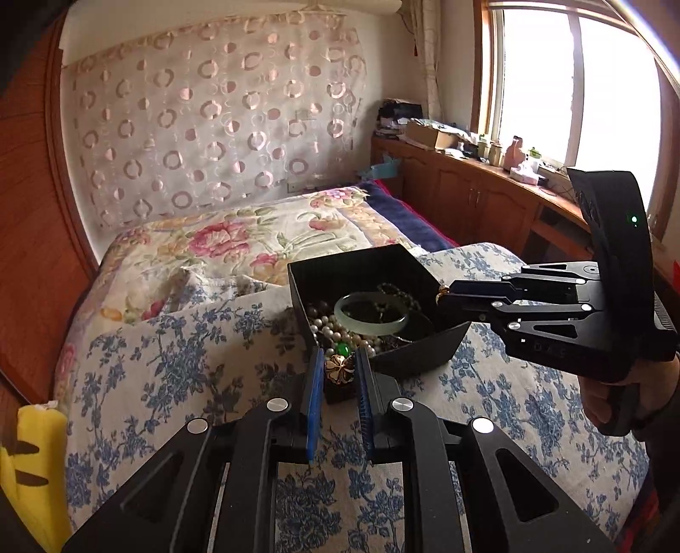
How far away does pixel column 162, row 238 sit from the point where this was shot? In millimetres, please. Digits only. Answer: 983
Find the bed. Give the pixel, then the depth in millimetres. Don't guess: give "none" if it isn't shown. Answer: column 178, row 383, 204 mm
quick q: pixel column 533, row 178 under 1600 mm from the cam? Answer: yes
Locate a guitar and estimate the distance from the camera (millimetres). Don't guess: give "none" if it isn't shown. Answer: none
